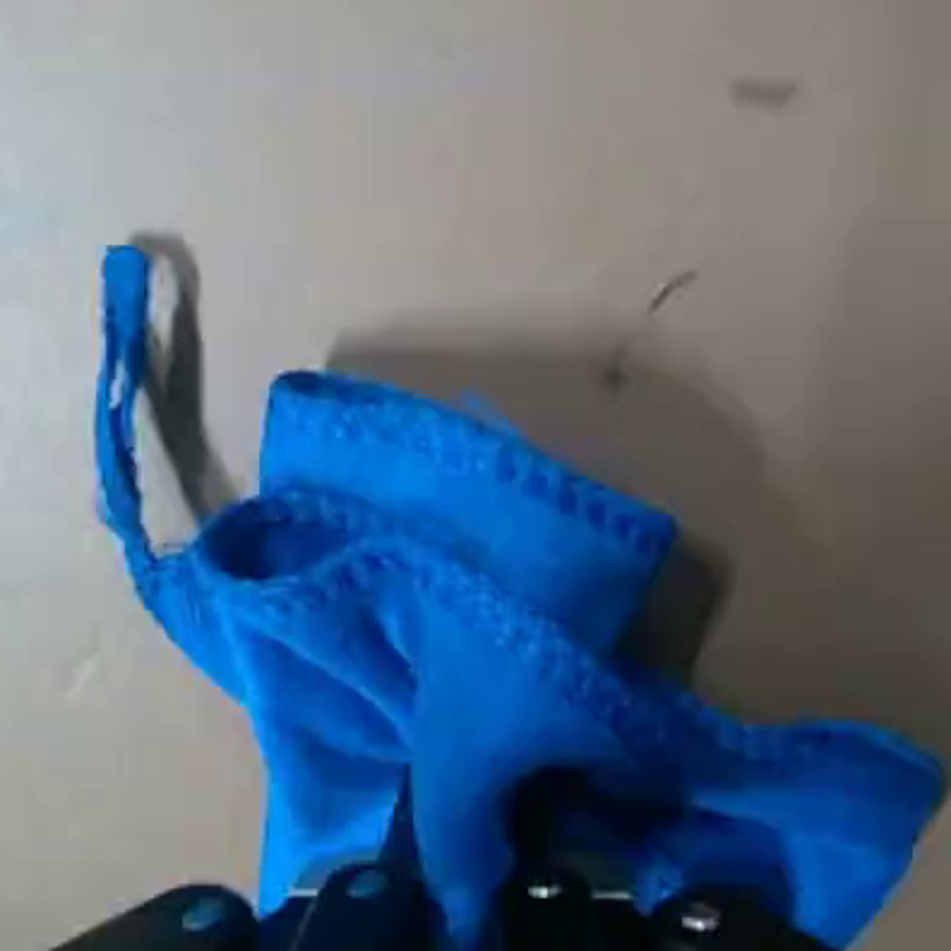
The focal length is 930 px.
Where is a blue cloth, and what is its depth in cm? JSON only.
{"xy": [419, 594], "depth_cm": 11.9}
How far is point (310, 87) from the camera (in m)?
0.119
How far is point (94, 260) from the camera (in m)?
0.129
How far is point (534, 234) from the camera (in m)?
0.126
